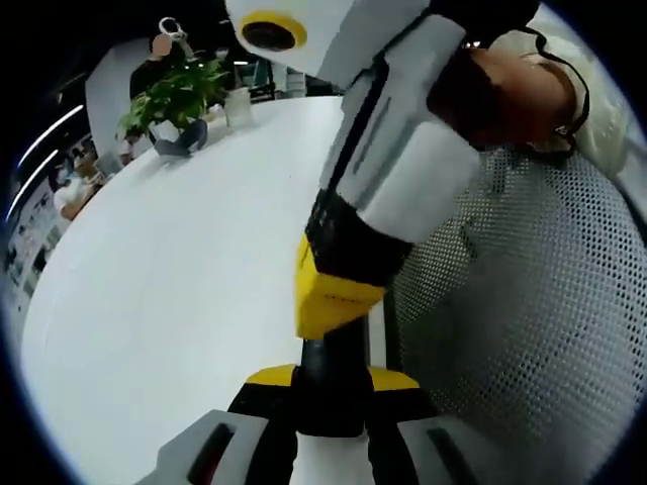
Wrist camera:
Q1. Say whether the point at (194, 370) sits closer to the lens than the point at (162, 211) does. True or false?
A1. true

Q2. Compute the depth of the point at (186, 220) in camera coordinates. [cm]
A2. 22.8

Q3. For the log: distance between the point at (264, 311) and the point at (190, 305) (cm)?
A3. 7.2

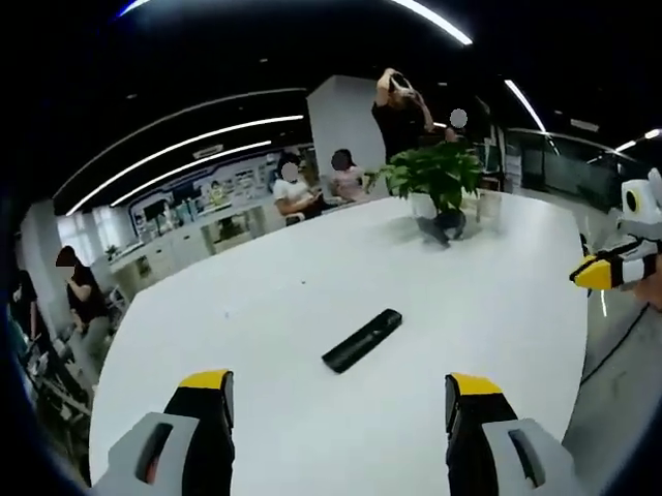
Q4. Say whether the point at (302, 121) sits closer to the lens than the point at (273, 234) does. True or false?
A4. false

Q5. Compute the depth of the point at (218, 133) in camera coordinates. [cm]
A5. 307.1

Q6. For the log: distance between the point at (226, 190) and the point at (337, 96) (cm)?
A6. 253.3

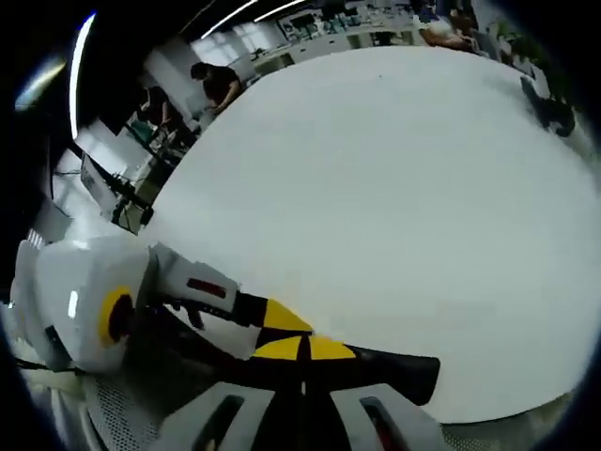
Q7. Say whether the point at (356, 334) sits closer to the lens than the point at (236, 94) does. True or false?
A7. true

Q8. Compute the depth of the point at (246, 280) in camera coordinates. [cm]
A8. 21.3

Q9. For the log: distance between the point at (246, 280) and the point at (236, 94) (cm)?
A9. 205.2

